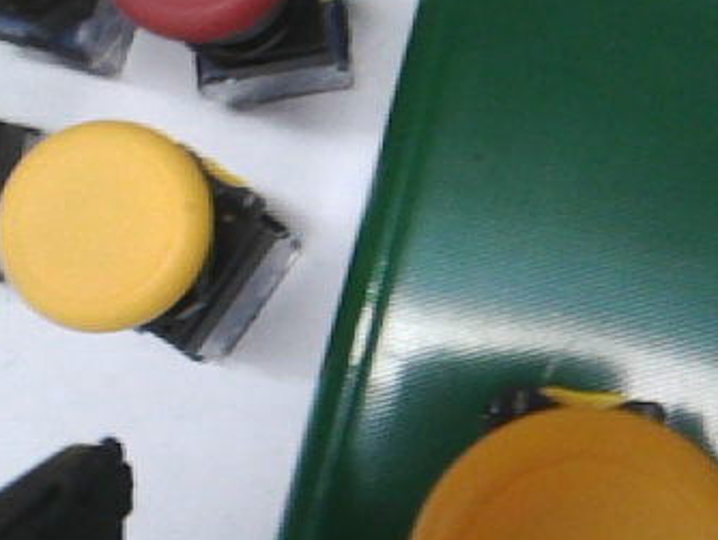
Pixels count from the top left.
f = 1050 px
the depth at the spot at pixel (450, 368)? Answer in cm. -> 19 cm
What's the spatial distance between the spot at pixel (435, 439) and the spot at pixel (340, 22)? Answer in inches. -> 4 in
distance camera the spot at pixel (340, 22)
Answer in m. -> 0.25 m
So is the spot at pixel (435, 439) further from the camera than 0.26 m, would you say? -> no
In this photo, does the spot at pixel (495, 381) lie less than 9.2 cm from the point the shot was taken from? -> no
